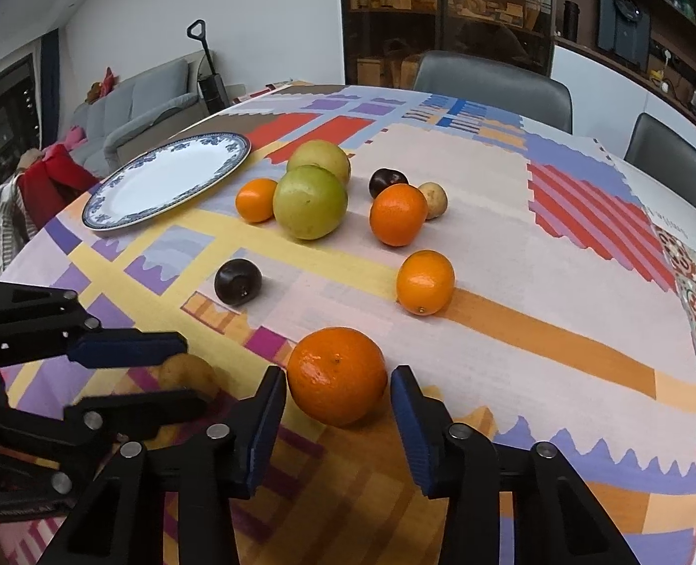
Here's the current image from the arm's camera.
<question>checking depth order, the point at (145, 187) or the point at (342, 360) nearer the camera?</question>
<answer>the point at (342, 360)</answer>
<question>Distance of the point at (292, 412) from camera < 0.22 metres? Write 1 for yes and 0 for no.</question>
<answer>1</answer>
<question>What distance is the point at (389, 275) from the camera at (meters)?</question>
<answer>~0.182 metres</answer>
<question>Which of the point at (327, 344) and the point at (430, 76) is the camera farther from?</question>
<answer>the point at (430, 76)</answer>
<question>At what distance from the camera does the point at (443, 507) appear (meters)?</question>
<answer>~0.095 metres</answer>
<question>Give me the direct distance from the point at (430, 76) to the point at (342, 360). (Unit: meters)</question>
<answer>~0.686 metres</answer>
